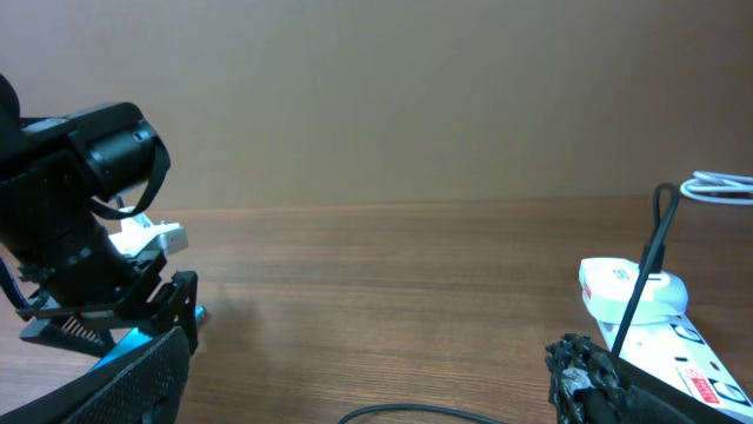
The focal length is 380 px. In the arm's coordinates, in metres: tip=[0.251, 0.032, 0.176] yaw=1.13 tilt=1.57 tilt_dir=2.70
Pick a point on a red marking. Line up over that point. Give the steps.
Red marking: pixel (701, 384)
Where the gripper would land: below the picture
Error right in the picture ≈ 0.202 m
Error up in the picture ≈ 0.109 m
Picture right, in the arm's axes = (cos(yaw), sin(yaw)) = (cos(1.13), sin(1.13)) = (0.427, 0.904)
Picture up, in the arm's axes = (-sin(yaw), cos(yaw)) = (-0.904, 0.427)
Move = error right * picture right + error up * picture up = 0.202 * (0.427, 0.904) + 0.109 * (-0.904, 0.427) = (-0.012, 0.229) m
New position = tip + move = (0.251, 0.032) + (-0.012, 0.229) = (0.239, 0.261) m
Distance to move = sqrt((-0.012)^2 + 0.229^2) = 0.229 m
Lined up to begin with (within 0.02 m)? 0.229 >= 0.02, so no
